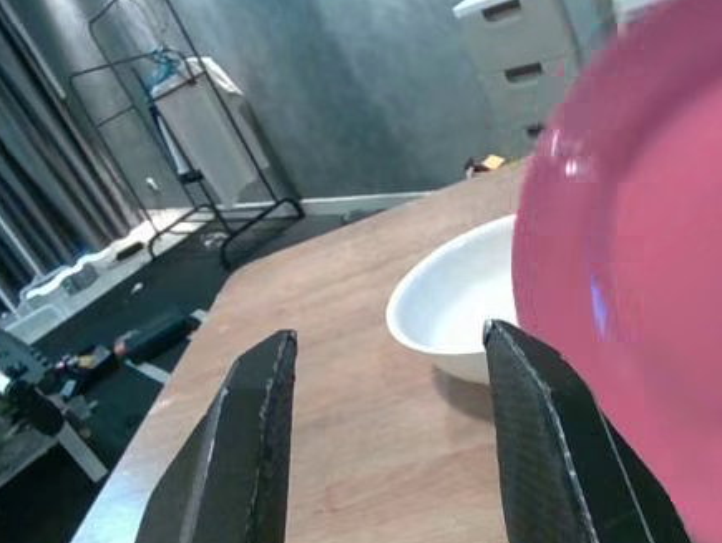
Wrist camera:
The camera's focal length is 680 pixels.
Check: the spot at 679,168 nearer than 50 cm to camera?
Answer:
Yes
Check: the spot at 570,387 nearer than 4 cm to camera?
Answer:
No
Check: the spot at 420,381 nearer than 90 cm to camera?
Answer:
Yes
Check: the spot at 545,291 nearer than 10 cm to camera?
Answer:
No
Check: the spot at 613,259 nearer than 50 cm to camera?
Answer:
Yes
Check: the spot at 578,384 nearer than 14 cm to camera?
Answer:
Yes
